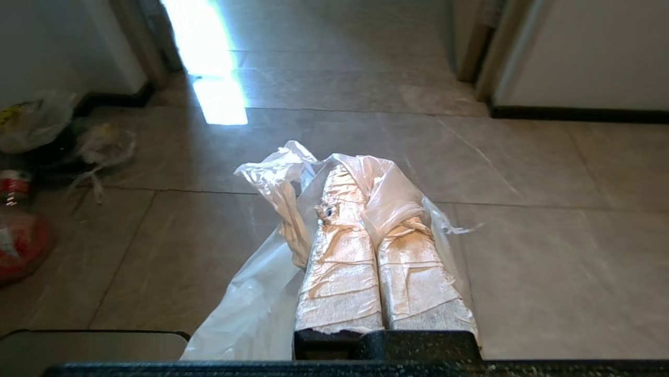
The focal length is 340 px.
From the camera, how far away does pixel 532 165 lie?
1006 mm

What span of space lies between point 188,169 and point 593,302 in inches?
43.06

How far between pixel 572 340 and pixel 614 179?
0.547 m

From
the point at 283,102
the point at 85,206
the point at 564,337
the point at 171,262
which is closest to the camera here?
the point at 564,337

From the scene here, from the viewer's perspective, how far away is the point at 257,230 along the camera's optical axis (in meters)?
0.870

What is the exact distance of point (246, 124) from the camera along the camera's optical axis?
113.1cm

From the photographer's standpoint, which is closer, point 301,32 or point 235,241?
point 235,241

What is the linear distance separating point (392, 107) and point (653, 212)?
2.609 feet

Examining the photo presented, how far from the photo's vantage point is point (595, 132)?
3.603ft

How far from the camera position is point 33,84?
96.5 centimetres

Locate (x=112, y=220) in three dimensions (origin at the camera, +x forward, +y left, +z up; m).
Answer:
(0.894, 0.589, -0.081)

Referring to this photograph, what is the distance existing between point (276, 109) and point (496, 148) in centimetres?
73.4

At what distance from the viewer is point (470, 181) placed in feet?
3.181

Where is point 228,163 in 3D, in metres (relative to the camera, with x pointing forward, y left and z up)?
(1.022, 0.321, 0.082)

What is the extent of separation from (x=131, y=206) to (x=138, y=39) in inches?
23.33

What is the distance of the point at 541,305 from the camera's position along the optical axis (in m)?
0.746

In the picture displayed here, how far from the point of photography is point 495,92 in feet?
3.708

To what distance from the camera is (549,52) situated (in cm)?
97.6

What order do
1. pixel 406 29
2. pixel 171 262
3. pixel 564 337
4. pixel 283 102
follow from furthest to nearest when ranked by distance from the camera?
pixel 406 29 → pixel 283 102 → pixel 171 262 → pixel 564 337

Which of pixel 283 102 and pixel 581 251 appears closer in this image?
pixel 581 251

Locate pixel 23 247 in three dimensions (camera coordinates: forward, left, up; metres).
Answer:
(0.758, 0.700, -0.130)

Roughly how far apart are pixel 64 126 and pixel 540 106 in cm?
139.7
